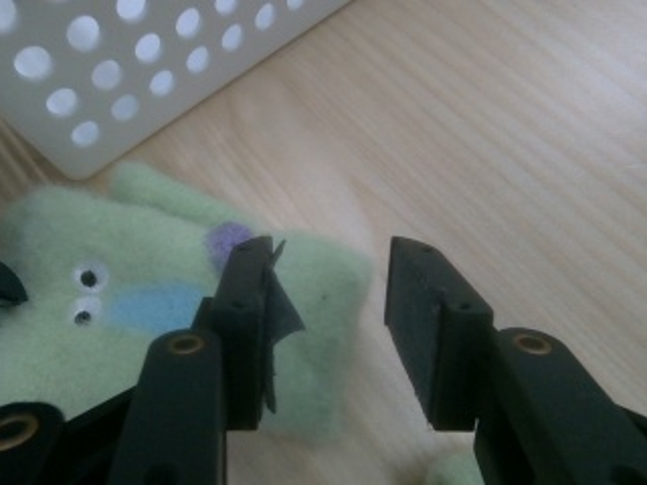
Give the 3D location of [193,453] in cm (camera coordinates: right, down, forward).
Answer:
(-1.4, 2.3, 4.6)

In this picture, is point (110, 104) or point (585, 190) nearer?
point (110, 104)

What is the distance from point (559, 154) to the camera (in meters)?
0.162

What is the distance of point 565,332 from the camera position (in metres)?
0.139

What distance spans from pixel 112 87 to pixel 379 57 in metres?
0.101

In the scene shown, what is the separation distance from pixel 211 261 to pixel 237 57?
0.293 ft

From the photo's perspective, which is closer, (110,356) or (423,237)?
(110,356)

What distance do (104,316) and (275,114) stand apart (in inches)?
3.79

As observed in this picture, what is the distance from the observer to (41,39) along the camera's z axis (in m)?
0.099

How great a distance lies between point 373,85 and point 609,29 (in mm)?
99

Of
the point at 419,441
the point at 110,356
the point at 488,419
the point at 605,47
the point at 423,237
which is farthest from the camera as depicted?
the point at 605,47

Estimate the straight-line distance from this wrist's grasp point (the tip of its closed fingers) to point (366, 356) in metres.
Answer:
0.035

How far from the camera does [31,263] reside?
121 millimetres

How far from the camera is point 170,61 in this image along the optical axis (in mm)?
135

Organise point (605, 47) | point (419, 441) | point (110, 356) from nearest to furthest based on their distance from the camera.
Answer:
point (110, 356) → point (419, 441) → point (605, 47)

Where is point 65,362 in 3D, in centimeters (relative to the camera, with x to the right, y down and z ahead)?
(-5.9, 2.8, 9.5)

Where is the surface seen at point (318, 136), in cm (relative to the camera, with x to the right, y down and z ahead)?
(-0.2, -3.9, 16.0)

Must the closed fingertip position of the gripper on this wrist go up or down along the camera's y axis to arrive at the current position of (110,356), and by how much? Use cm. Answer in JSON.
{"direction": "down", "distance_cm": 1.8}

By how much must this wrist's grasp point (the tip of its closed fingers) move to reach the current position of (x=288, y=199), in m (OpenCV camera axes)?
(-0.013, -0.024, 0.038)

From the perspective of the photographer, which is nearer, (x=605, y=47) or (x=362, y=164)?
(x=362, y=164)

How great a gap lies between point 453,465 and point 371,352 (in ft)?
0.123

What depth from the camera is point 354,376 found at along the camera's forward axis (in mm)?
131

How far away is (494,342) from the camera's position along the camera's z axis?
0.071 metres

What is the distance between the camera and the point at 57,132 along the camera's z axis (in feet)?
0.406

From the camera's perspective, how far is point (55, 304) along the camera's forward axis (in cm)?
11.2

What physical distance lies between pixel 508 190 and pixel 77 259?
0.139 metres

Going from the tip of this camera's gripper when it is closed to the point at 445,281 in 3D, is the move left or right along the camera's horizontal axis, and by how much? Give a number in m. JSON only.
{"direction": "right", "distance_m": 0.022}
